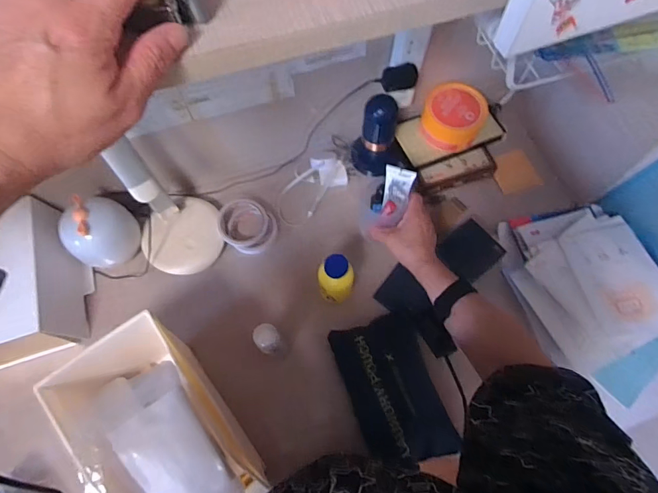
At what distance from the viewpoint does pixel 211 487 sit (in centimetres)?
42.3

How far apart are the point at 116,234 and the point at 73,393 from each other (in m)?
0.28

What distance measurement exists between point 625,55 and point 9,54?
46.3 centimetres

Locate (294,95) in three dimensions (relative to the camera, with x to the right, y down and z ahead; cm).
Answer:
(-5.8, -25.3, 67.3)

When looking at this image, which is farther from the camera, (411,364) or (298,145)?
(298,145)

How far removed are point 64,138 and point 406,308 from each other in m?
0.57

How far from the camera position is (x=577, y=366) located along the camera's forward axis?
2.039ft

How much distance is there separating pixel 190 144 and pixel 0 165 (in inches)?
21.22

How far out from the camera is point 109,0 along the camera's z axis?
0.20m

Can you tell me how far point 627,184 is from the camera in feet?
2.27

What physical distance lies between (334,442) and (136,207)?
21.56 inches

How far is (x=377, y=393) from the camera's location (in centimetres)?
59.0

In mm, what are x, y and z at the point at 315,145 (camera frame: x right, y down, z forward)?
(-27, -203, 809)

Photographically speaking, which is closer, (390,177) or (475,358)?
(475,358)

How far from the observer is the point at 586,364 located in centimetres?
61.7

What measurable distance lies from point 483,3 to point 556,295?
527 millimetres

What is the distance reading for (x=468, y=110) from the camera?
73.2 cm

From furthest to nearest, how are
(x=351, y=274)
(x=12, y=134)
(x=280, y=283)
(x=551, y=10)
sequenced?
(x=280, y=283) > (x=351, y=274) > (x=551, y=10) > (x=12, y=134)

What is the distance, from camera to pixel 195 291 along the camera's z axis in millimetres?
730

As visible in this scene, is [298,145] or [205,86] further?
[298,145]

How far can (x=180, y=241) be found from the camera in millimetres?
733

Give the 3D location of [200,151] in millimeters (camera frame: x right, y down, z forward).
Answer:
(-230, -171, 724)

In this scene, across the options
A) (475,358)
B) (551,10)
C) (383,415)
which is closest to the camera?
(551,10)
